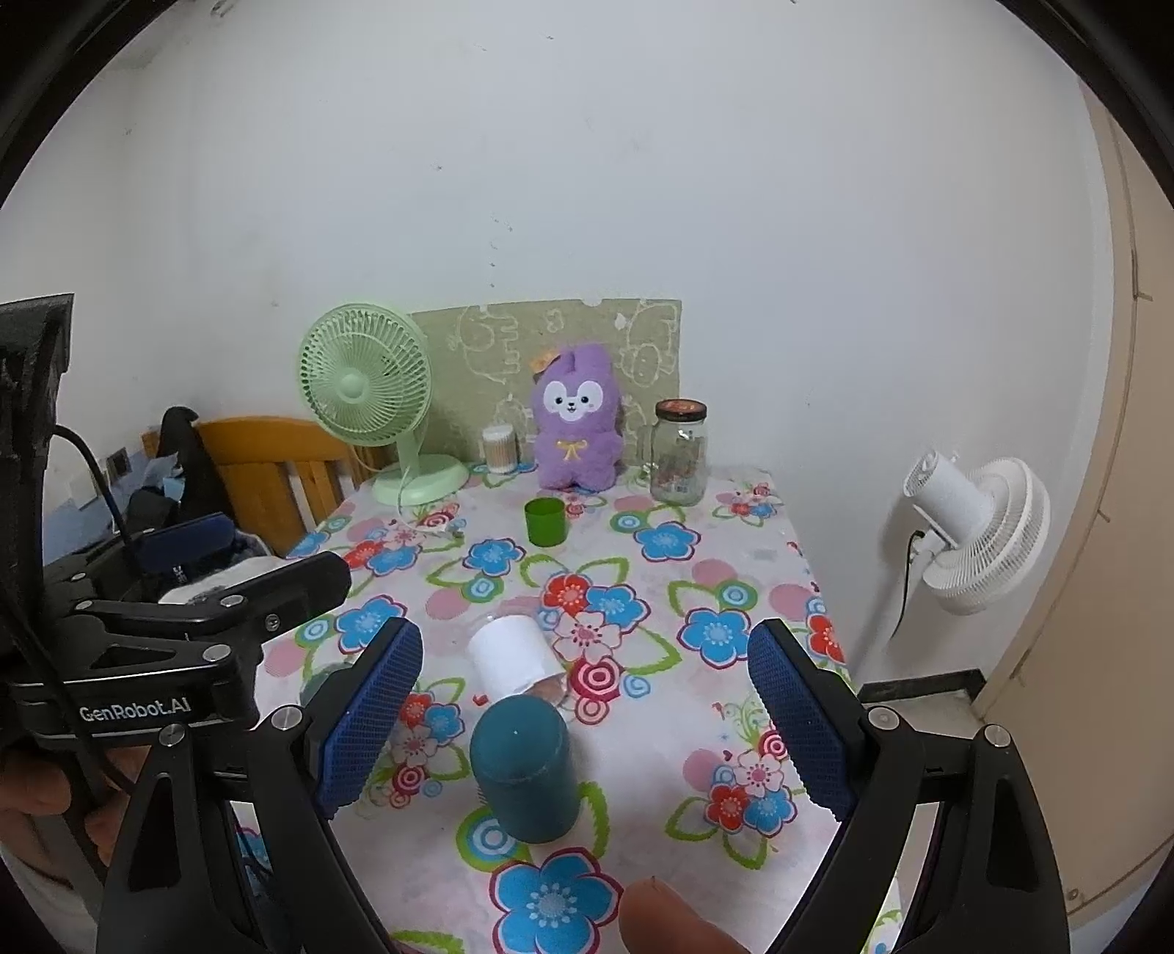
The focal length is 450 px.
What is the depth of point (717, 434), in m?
0.746
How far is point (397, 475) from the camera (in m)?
0.738
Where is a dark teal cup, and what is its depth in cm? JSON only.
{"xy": [519, 750], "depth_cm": 20.9}
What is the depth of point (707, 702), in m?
0.347
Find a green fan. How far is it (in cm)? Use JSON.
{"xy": [365, 372], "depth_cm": 54.9}
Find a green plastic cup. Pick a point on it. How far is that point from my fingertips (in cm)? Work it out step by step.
Where the fingertips would meet: pixel (587, 624), depth ≈ 12.9 cm
Green plastic cup: pixel (544, 511), depth ≈ 59.5 cm
Ahead = object depth - fingertip depth = 59.5 - 12.9 = 46.6 cm
Right of the fingertips ≈ -5.3 cm
Down from the fingertips ≈ -2.1 cm
Distance = √(ahead² + right² + down²) = √(46.6² + (-5.3)² + (-2.1)²) = 46.9 cm
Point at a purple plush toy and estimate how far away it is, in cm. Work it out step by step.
Location: (577, 392)
Edges: (573, 346), (580, 486)
Span in pixels = √((580 - 573)² + (486 - 346)²) = 140 px
Actual span ≈ 22.6 cm
Depth = focal length × actual span / span in pixels = 450 × 22.6 / 140 = 72.6 cm
